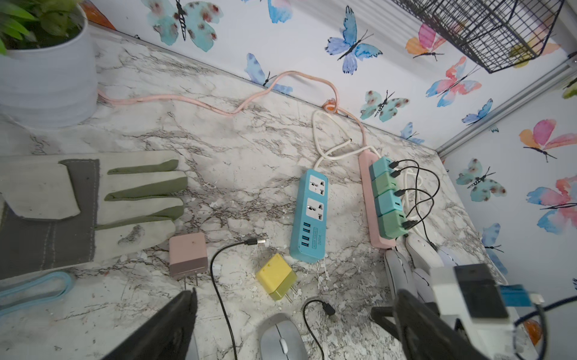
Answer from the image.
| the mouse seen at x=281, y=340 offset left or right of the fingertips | 0.012 meters left |
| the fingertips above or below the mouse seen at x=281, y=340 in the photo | above |
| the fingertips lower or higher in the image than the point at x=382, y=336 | higher |
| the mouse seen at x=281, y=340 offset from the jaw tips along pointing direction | 0.080 meters |
